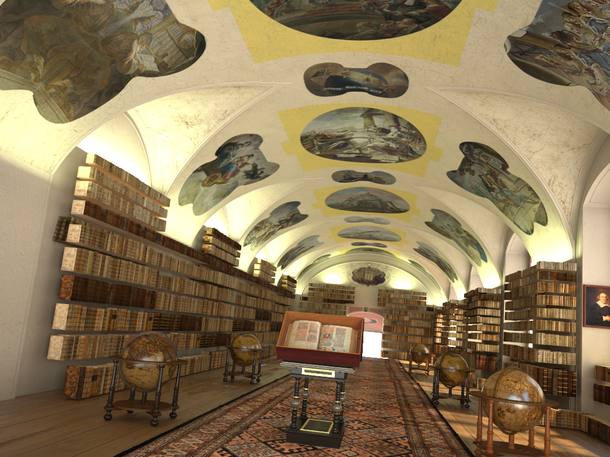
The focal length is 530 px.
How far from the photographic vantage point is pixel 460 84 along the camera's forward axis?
1132cm

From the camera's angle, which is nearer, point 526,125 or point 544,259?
point 526,125

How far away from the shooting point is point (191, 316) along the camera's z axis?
16.6 m

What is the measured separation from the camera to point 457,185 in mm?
17498

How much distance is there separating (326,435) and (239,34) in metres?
7.43

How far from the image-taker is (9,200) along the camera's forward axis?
9065mm

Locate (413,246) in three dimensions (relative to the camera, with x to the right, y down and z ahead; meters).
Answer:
(6.45, 0.42, 31.53)

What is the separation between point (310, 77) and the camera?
12221 millimetres

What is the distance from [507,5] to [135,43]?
249 inches

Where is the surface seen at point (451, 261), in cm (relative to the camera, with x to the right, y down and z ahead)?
(784, 121, 2833)

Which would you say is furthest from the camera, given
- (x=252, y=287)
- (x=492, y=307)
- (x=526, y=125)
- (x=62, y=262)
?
(x=252, y=287)

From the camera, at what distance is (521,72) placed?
9855 mm

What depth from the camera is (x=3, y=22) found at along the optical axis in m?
7.53

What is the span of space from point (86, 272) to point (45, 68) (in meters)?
3.96

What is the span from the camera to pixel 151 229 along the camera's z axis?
46.1 feet

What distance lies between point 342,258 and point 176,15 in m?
31.1

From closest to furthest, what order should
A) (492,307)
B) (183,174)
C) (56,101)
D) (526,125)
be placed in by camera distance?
(56,101), (526,125), (183,174), (492,307)

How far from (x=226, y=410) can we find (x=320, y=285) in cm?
2843

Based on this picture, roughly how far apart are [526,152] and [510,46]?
403cm

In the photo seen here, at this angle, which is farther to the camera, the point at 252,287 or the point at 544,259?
the point at 252,287

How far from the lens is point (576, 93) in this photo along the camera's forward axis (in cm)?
934

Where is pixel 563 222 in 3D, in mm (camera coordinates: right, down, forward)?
(6428, -419, 13148)

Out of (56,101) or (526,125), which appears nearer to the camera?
(56,101)
